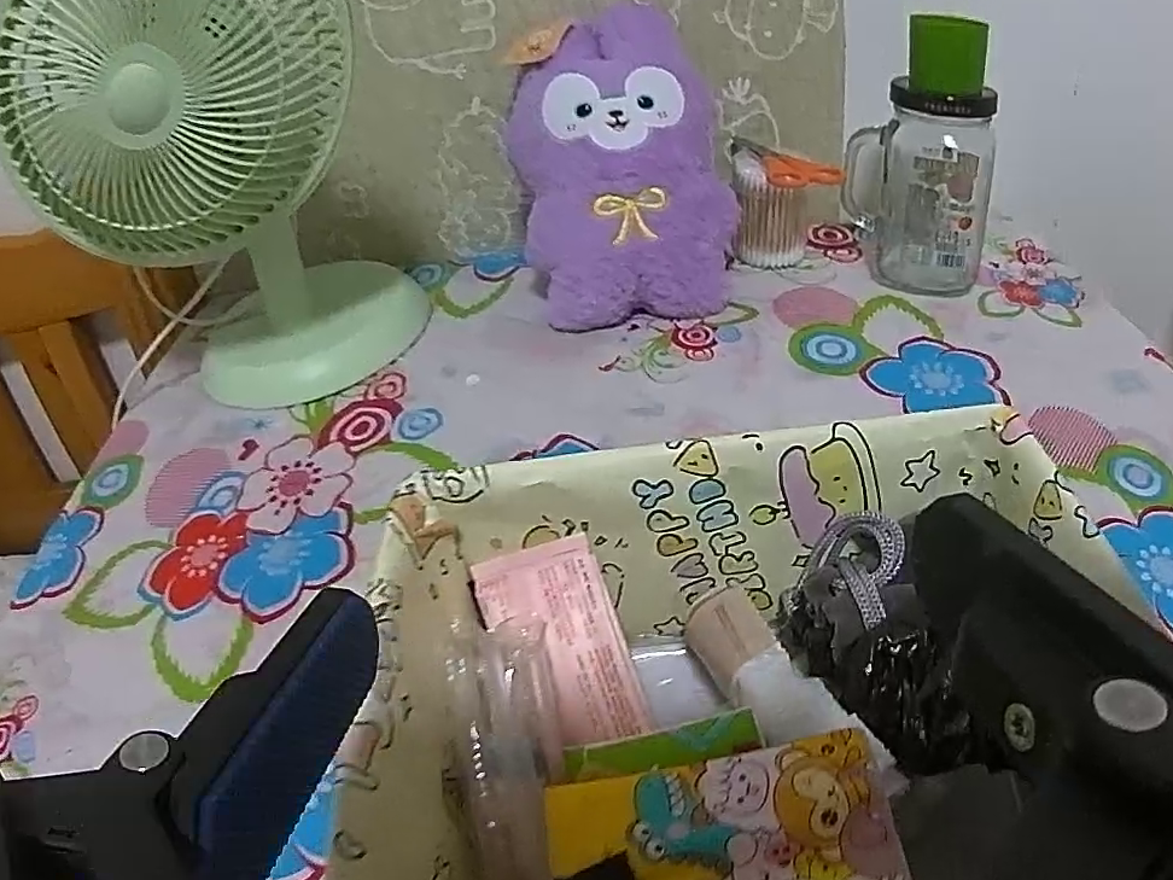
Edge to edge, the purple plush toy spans 12.3 cm.
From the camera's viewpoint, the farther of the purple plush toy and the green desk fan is the purple plush toy.
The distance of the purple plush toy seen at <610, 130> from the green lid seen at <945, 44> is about 21.9 cm.
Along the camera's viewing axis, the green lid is 40.9 cm out.
